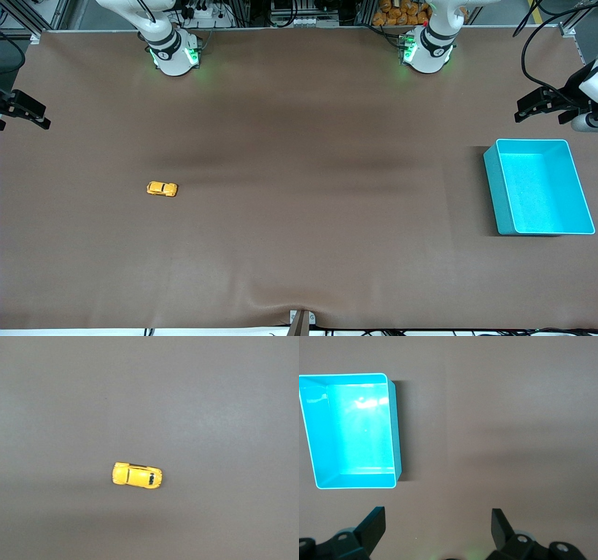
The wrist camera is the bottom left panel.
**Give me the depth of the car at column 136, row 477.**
The car at column 136, row 477 sits about 58.5 cm away.

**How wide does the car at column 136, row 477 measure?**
It measures about 4.3 cm.

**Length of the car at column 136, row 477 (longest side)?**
Probably 10.4 cm.

